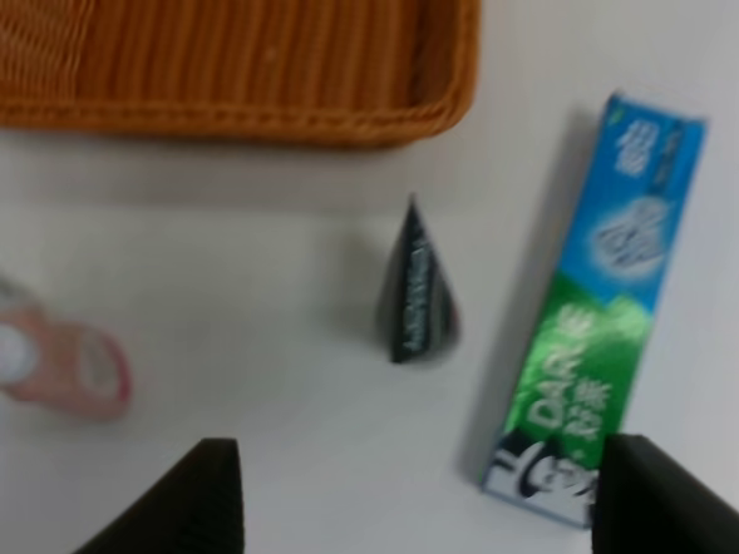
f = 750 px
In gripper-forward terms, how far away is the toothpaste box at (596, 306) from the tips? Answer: 0.263 metres.
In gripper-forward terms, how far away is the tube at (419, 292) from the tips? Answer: 0.220 metres.
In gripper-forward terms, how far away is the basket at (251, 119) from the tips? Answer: 0.286 metres.
